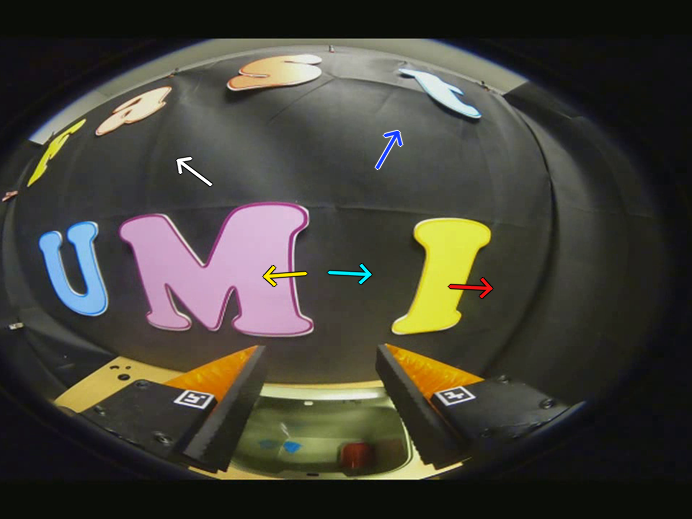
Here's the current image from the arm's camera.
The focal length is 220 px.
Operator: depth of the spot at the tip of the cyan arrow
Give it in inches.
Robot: 13.7 inches
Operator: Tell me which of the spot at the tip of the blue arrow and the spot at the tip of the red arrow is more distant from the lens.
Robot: the spot at the tip of the red arrow
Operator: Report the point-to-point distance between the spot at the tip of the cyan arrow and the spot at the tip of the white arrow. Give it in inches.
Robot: 14.9 inches
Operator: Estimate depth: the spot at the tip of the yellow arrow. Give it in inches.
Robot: 12.4 inches
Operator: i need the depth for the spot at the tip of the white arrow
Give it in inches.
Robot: 8.6 inches
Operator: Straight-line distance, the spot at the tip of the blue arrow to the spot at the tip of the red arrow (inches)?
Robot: 16.2 inches
